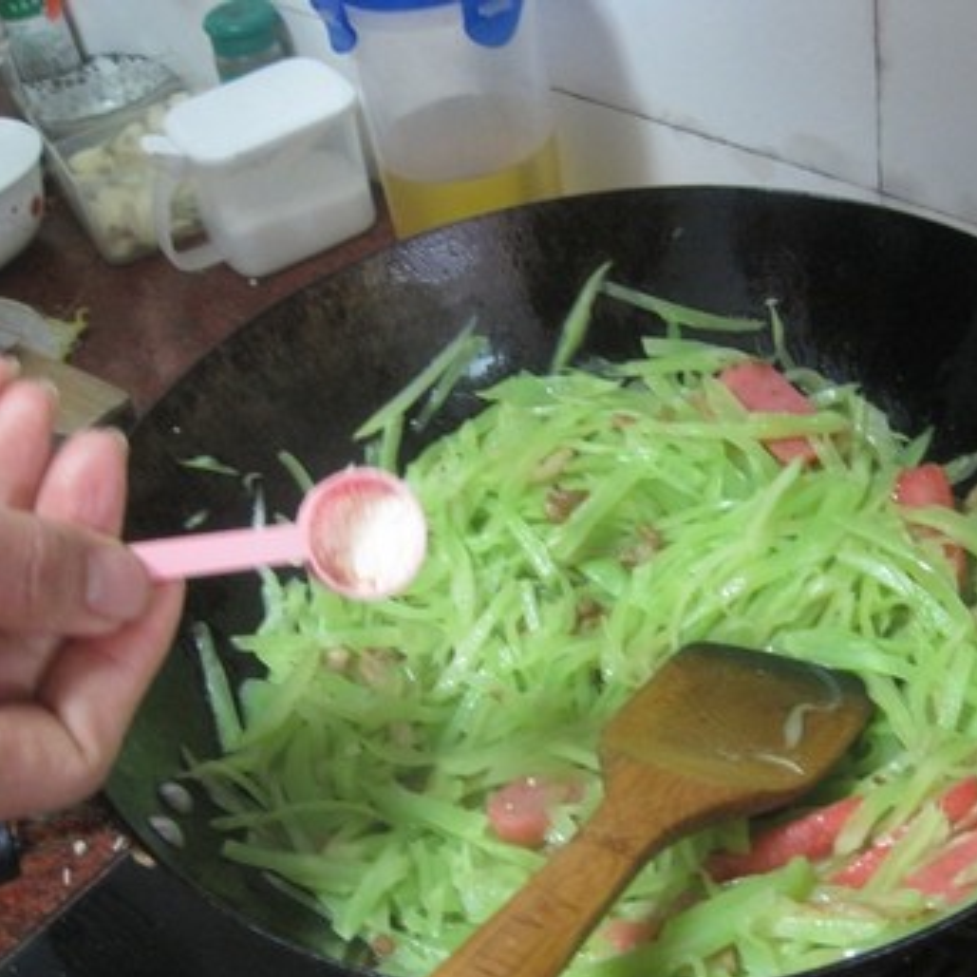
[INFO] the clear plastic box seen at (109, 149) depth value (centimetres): 102.7
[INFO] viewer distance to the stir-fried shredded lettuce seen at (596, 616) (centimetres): 78.9
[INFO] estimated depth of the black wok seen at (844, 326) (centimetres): 81.7
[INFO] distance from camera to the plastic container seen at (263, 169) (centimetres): 95.9
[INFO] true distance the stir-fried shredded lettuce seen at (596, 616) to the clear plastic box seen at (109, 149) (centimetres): 38.2
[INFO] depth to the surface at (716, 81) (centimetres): 84.6
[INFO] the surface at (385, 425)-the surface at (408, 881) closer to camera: surface at (408, 881)
